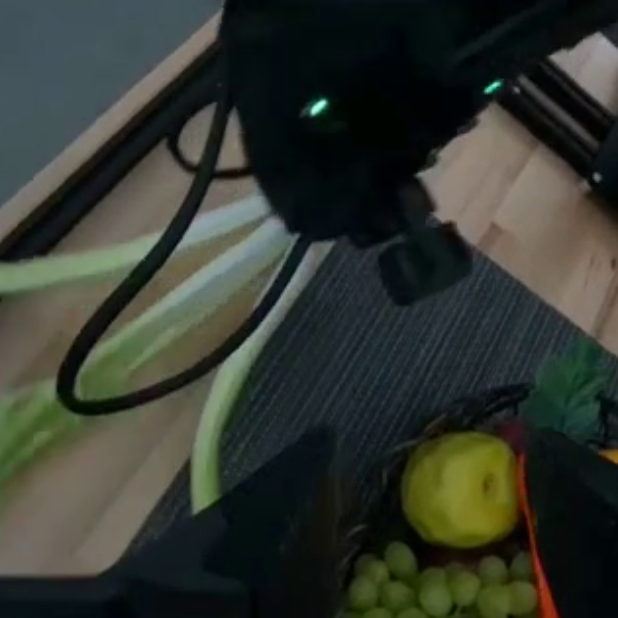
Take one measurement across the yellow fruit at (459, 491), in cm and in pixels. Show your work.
Real span ≈ 6.5 cm
Edges: (457, 434), (462, 548)
Apparent span = √((462 − 457)² + (548 − 434)²) = 114 px
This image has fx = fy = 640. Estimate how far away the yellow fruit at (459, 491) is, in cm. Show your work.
Depth = focal length × real span / apparent span = 640 × 6.5 / 114 = 36.5 cm
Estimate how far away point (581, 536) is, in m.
0.085
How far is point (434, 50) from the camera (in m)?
0.234
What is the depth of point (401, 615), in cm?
33.5
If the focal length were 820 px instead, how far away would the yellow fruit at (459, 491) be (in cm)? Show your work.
Depth = focal length × real span / apparent span = 820 × 6.5 / 114 = 46.8 cm
